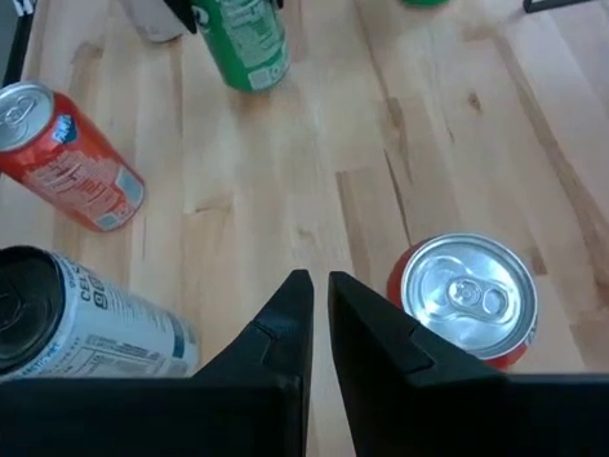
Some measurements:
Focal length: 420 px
[request] With depth held fixed, what translation aligns the gripper with the green Sprite can near x=236, y=16? Answer in cm.
[reply] 4.9 to the left, 8.9 up
[request] What forward advance puts the fingertips level with the red can near x=461, y=283? Answer in cm. Leave out the unit.
[reply] 6.0
[request] Along the gripper's forward direction, how far do the fingertips have left to the green Sprite can near x=236, y=16? Answer in cm. Leave out the unit.
[reply] 23.0
[request] Is the red can near x=461, y=283 located at the right of the gripper, in this picture? Answer yes or no.
[reply] yes
